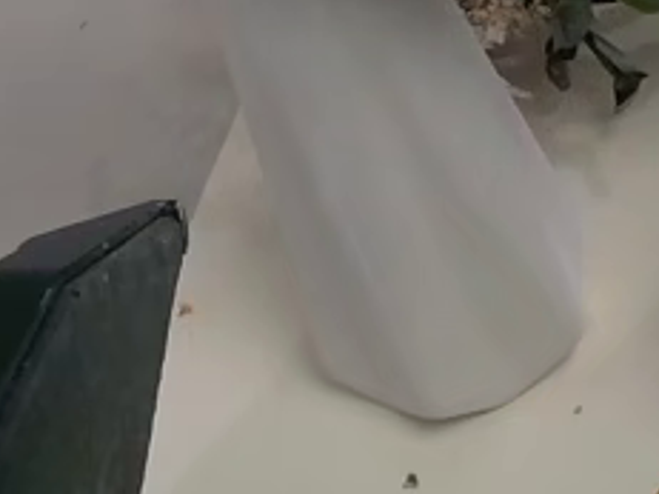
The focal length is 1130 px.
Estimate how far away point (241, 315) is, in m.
0.339
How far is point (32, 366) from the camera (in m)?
0.070
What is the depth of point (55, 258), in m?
0.083
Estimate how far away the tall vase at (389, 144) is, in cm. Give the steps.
True size ≈ 6.2 cm
Endpoints: (266, 182), (515, 107)
Size in the image = √((515 − 266)² + (182 − 107)²) = 260 px
Depth = focal length × true size / size in the image = 1130 × 6.2 / 260 = 26.9 cm
